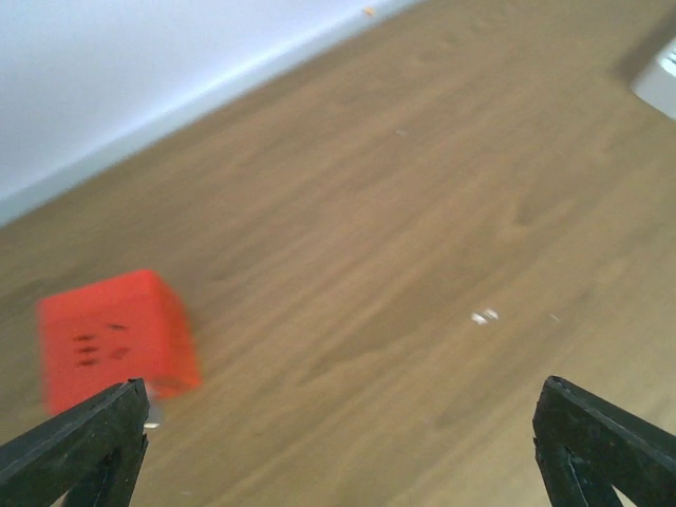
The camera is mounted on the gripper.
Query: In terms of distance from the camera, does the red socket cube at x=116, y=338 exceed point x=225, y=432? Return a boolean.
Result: false
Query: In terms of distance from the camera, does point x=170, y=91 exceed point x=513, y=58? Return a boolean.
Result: false
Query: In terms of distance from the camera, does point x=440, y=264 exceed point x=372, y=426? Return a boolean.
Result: true
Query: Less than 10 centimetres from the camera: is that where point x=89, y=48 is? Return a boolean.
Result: false
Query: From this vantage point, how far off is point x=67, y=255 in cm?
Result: ~28.3 centimetres
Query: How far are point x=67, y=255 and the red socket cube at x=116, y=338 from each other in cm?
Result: ~11.8 centimetres
